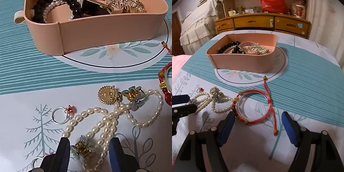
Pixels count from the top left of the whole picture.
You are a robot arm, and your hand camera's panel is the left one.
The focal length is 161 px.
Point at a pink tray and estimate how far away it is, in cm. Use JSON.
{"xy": [108, 35], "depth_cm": 17.1}
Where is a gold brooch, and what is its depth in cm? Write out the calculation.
Pixel: (108, 95)
Endpoints: (97, 95), (121, 95)
Size in the image = 121 - 97 = 24 px
Actual size: about 2.4 cm
Depth = focal length * actual size / size in the image = 161 * 2.4 / 24 = 16.1 cm
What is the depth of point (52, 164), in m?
0.09
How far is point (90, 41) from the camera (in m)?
0.17
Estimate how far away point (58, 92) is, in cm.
16.4
